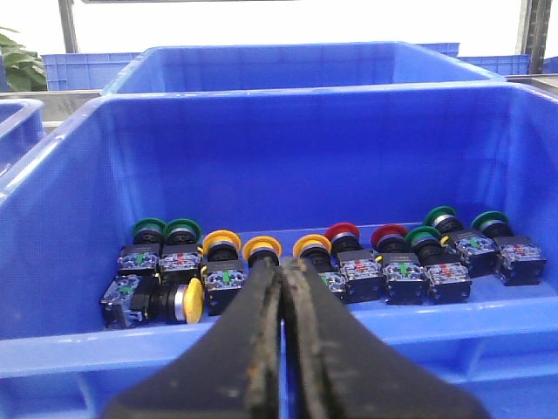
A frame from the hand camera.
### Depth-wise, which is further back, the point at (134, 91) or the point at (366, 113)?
the point at (134, 91)

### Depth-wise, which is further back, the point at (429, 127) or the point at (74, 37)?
the point at (74, 37)

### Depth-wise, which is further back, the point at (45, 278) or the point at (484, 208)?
the point at (484, 208)

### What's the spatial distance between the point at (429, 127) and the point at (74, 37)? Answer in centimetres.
approx. 181.9 centimetres

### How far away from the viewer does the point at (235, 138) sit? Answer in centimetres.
approx. 42.8 centimetres

